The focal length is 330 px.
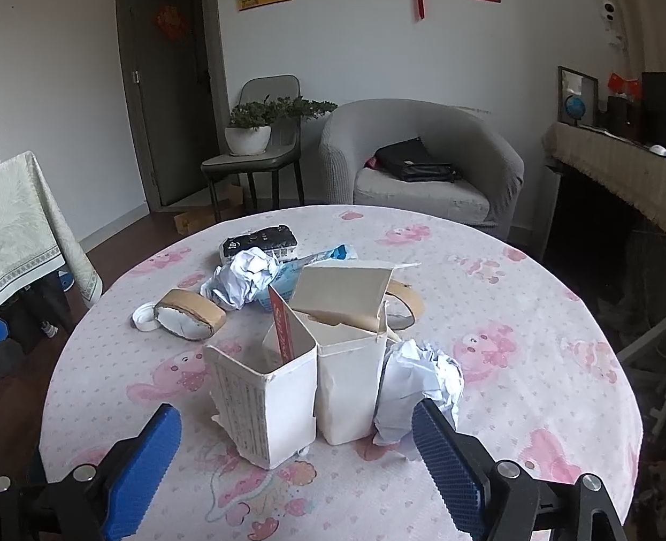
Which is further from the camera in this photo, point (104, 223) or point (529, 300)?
point (104, 223)

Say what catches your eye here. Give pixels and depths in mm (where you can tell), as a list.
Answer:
- taller white carton (350, 375): 128 mm
- cardboard tape ring (189, 319)
- red-and-white SanDisk box (274, 397): 109 mm
- black-and-white packet (259, 241)
- pink-patterned cloth (350, 513): 120 mm

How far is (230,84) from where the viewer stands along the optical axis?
1628 mm

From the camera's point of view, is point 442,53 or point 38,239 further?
point 442,53

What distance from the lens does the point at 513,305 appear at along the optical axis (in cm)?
25.9

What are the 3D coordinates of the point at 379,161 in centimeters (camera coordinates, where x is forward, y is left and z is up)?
(138.9, -21.1, 48.0)

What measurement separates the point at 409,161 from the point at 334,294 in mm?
1206

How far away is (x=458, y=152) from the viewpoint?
4.225 feet

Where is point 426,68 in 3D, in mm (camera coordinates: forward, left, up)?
(1339, -474, 992)

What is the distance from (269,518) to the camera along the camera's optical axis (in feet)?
0.383

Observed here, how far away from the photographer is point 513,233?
158.8 cm

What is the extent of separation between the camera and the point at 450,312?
0.827 ft

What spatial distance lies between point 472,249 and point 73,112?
7.601ft

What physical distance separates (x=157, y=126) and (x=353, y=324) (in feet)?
8.613

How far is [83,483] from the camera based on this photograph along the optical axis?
1.89 inches

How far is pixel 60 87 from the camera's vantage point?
50.23 inches

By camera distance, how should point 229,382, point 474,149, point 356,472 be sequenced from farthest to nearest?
point 474,149 → point 356,472 → point 229,382

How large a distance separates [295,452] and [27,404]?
1.191 meters
